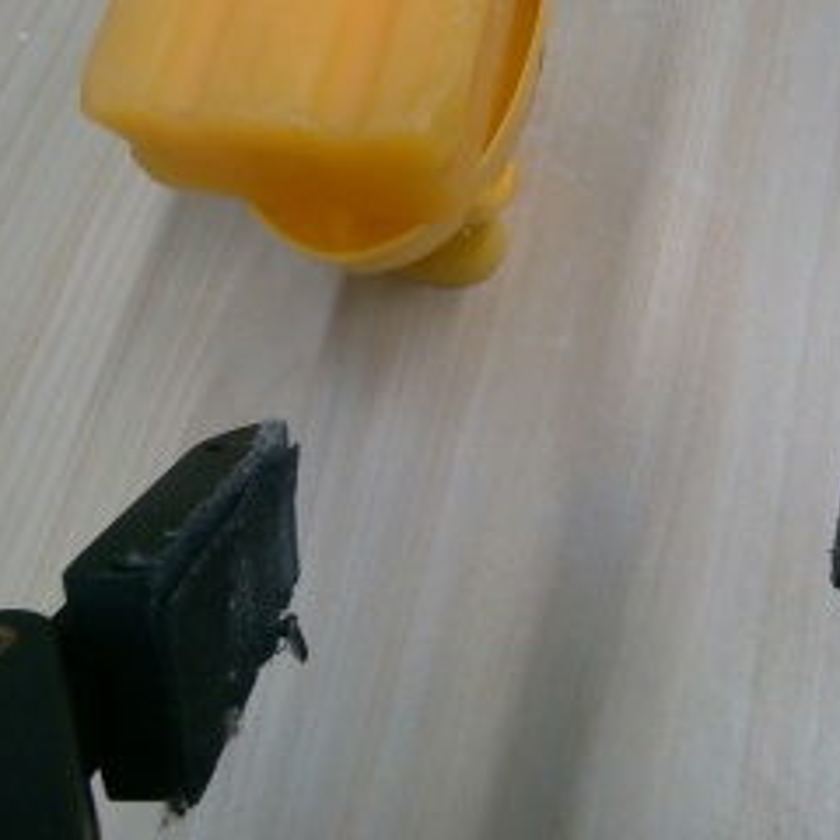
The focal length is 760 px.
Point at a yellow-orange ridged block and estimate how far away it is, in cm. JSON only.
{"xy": [334, 110], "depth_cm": 12.9}
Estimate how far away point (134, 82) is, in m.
0.14
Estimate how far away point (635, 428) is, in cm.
19.6
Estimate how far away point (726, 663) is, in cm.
17.8
